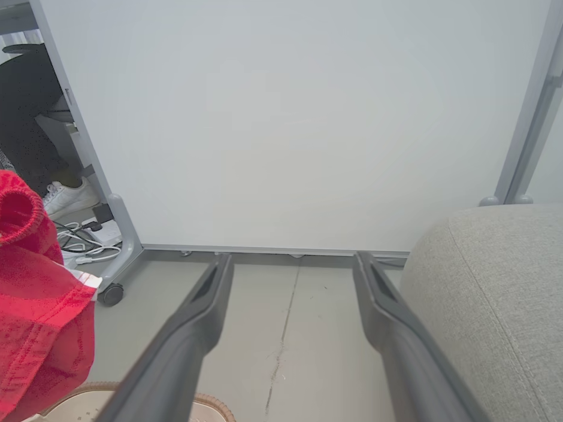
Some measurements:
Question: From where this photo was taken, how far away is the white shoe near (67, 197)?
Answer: 1293 millimetres

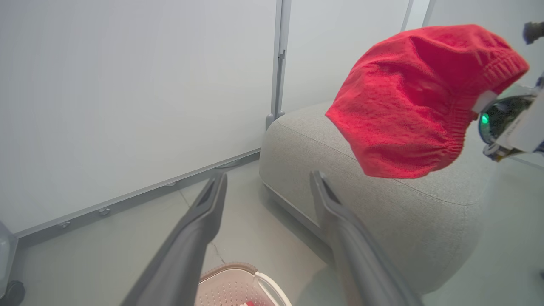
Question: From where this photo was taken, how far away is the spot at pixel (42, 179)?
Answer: 518 millimetres

